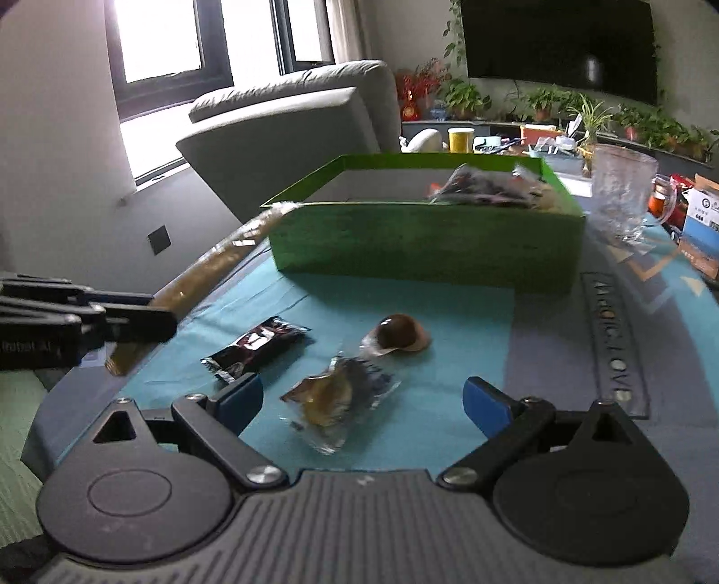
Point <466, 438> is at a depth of 16 centimeters.
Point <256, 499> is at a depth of 5 centimeters.
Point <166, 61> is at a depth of 99 centimeters.
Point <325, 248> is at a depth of 29 centimeters.
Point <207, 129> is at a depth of 71 centimeters.
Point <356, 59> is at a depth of 200 centimeters.
